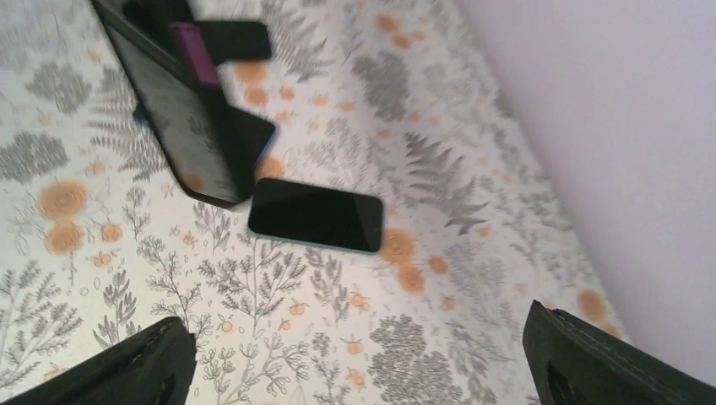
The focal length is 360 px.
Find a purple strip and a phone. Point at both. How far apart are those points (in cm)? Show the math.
Purple strip: at (187, 34), depth: about 10.6 cm
Phone: at (309, 214), depth: about 40.0 cm
Gap in the image plane: about 6.1 cm
Depth gap = 40.0 - 10.6 = 29.4 cm
Distance = sqrt(gap in the image plane^2 + depth gap^2) = sqrt(6.1^2 + 29.4^2) = 30.0 cm
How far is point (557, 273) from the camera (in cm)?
45.9
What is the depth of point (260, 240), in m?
0.383
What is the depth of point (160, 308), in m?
0.334
